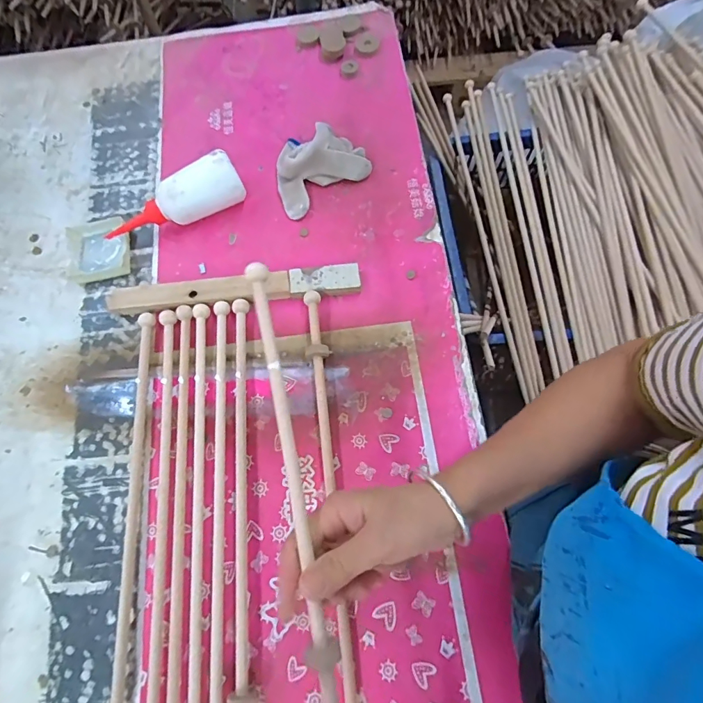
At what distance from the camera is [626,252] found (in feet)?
2.51

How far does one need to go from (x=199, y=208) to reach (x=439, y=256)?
11.60 inches

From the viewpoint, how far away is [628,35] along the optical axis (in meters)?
0.79

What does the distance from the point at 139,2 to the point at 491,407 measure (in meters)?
1.41

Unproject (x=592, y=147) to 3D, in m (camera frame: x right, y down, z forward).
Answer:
(0.459, -0.391, 0.818)

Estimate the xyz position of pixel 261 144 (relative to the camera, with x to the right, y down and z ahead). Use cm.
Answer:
(-12.3, -28.1, 55.9)

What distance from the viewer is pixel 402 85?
591 mm

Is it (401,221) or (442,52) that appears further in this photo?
(442,52)

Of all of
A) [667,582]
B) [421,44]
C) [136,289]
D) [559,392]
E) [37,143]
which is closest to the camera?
[667,582]

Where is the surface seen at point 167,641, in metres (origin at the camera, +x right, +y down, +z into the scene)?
(-0.169, 0.266, 0.373)

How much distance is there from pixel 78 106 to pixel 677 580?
820 millimetres

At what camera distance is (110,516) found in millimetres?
409

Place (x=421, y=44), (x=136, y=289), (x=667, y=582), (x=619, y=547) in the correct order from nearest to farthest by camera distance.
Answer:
(x=667, y=582) → (x=619, y=547) → (x=136, y=289) → (x=421, y=44)

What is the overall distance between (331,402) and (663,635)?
307mm

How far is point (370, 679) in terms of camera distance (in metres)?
0.36

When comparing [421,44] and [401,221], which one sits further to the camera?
[421,44]

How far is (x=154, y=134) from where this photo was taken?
0.57m

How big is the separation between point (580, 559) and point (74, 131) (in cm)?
76.2

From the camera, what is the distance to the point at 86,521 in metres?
0.41

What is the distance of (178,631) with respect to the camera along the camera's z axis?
1.232ft

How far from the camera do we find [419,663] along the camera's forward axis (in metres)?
0.37

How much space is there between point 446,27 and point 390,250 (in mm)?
1123

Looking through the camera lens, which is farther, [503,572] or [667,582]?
[503,572]
